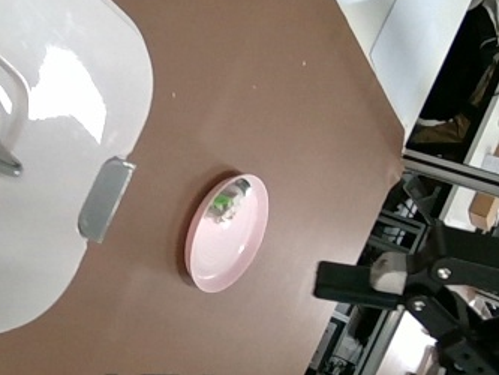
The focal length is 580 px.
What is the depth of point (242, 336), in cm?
100.1
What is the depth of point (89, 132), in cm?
38.4
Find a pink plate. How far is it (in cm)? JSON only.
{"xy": [222, 246], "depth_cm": 82.9}
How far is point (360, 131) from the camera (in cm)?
109.3
